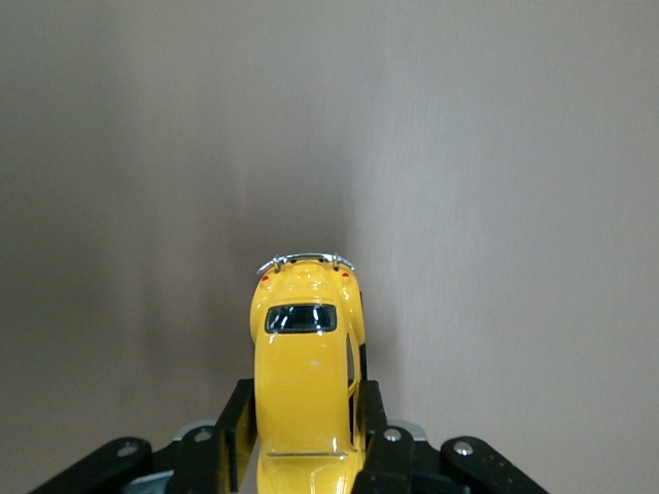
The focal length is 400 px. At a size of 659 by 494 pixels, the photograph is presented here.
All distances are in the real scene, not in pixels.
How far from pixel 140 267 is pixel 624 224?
0.240 m

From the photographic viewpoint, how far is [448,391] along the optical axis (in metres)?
0.200

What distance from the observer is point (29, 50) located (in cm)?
19.1

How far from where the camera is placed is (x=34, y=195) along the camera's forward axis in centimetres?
19.5

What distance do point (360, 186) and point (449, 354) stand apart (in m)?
0.094

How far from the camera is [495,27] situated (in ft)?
0.630

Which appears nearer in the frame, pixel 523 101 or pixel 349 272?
pixel 349 272

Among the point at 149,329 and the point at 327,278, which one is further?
the point at 149,329

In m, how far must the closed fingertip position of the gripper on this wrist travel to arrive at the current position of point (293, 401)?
0.027

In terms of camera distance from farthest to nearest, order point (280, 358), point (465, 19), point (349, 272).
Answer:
point (465, 19) → point (349, 272) → point (280, 358)

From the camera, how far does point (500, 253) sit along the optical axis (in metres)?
0.197

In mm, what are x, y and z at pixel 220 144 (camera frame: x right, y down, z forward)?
(-54, -52, 193)

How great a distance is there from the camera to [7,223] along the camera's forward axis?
0.196m

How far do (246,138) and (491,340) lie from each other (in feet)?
0.514

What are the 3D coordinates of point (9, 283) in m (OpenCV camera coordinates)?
(-0.161, 0.016, 0.197)

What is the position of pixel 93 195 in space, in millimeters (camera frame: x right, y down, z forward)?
(-118, -28, 195)

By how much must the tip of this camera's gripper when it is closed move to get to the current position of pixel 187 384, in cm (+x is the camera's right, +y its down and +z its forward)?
(-6.2, 0.5, 3.6)

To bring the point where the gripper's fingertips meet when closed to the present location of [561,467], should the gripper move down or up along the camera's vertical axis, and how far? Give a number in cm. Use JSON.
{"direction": "down", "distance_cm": 4.8}

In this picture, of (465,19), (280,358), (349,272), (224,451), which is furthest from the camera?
(465,19)

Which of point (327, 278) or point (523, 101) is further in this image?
point (523, 101)

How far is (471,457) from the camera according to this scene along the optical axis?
103mm

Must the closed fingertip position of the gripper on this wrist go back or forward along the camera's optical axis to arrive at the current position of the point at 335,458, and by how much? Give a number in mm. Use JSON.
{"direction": "back", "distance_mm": 25}

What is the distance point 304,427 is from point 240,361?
70mm

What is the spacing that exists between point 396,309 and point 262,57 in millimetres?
139

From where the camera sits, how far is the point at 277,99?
193mm

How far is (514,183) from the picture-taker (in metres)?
0.195

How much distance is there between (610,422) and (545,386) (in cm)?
3.8
